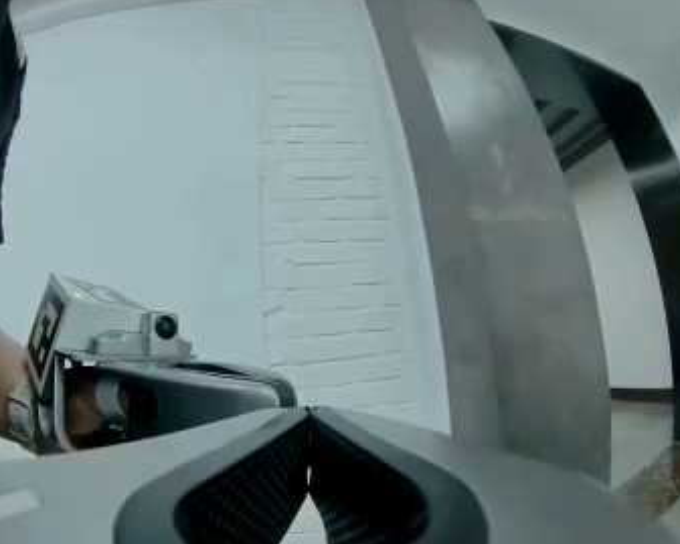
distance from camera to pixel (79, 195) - 69.2 cm
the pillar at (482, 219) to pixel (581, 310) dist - 34.9 cm
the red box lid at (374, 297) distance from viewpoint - Not in frame
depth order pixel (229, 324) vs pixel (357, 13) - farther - Pixel (357, 13)
